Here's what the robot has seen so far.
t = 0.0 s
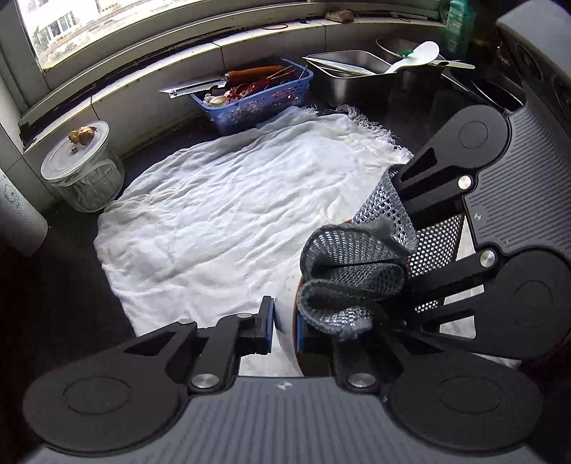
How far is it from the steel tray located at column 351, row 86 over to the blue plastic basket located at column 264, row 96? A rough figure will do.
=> Approx. 5 inches.
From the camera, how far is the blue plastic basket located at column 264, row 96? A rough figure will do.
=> Approx. 12 inches.
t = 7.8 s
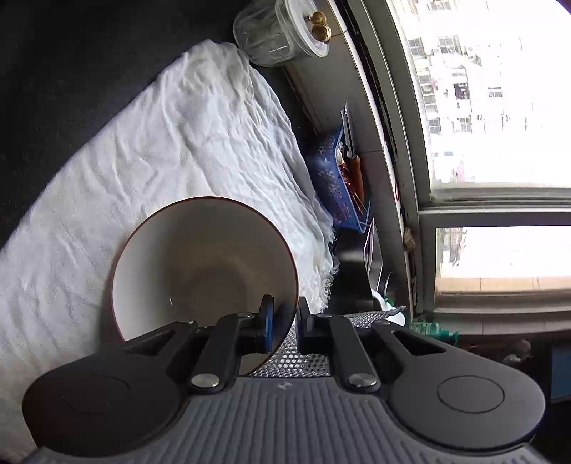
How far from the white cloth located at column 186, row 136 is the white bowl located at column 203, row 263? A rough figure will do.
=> Approx. 4 inches.
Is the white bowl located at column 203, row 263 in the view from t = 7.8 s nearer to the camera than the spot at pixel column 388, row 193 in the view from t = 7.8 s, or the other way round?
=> The white bowl located at column 203, row 263 in the view from t = 7.8 s.
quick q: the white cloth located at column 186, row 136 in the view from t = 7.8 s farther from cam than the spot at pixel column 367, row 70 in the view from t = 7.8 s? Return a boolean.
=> False
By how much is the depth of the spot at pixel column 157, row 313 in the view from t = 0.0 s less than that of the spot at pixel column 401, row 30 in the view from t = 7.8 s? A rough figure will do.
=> 4 inches.
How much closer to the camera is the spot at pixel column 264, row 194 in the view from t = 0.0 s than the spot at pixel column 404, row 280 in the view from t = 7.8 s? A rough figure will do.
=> 15 inches.
